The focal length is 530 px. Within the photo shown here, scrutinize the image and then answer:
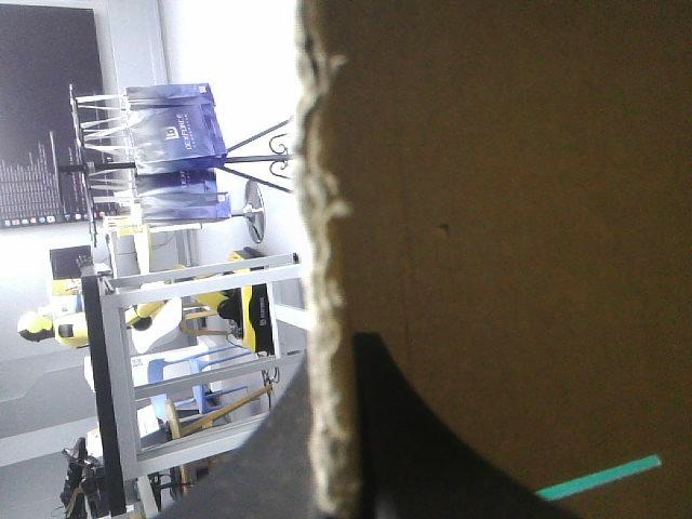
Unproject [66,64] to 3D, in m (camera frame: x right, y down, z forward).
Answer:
(-2.196, -1.347, 4.311)

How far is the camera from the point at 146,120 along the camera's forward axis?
2063 millimetres

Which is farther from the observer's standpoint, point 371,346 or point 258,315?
point 258,315

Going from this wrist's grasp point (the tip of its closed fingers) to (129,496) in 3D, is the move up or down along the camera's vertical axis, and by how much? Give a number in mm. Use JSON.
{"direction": "down", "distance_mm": 766}

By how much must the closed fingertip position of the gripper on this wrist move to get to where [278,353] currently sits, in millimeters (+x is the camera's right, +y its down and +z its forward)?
(-310, 555, 2485)

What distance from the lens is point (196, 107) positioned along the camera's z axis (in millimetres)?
2148

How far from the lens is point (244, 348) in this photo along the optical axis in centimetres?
322.2

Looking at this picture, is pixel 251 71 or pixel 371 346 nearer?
pixel 371 346

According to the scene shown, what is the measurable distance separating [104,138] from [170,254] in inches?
82.91

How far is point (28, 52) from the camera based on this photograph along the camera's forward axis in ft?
13.81

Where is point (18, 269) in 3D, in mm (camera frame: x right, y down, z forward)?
(-2395, 275, 4010)

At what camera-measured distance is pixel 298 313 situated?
7.592 feet

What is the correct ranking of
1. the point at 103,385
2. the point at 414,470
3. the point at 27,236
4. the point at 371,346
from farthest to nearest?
1. the point at 27,236
2. the point at 103,385
3. the point at 371,346
4. the point at 414,470

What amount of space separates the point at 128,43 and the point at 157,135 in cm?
290.8

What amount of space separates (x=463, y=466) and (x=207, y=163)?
7.152 ft

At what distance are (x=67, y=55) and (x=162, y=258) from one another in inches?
73.06

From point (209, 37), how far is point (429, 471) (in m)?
3.80

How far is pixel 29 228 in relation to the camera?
13.347ft

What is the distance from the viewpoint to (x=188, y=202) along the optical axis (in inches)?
83.76

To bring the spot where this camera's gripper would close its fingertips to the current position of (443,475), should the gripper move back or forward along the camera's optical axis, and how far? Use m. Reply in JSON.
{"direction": "back", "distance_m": 0.054}

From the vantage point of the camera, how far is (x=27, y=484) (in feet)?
12.21

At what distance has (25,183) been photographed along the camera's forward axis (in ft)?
13.58

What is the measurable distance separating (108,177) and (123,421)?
3.305 feet

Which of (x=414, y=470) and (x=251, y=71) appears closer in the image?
(x=414, y=470)

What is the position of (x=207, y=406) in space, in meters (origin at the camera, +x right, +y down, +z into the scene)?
(-0.851, 1.096, 3.398)

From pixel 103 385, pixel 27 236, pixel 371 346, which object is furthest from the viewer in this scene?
pixel 27 236

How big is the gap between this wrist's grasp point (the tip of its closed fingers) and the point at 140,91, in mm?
2187
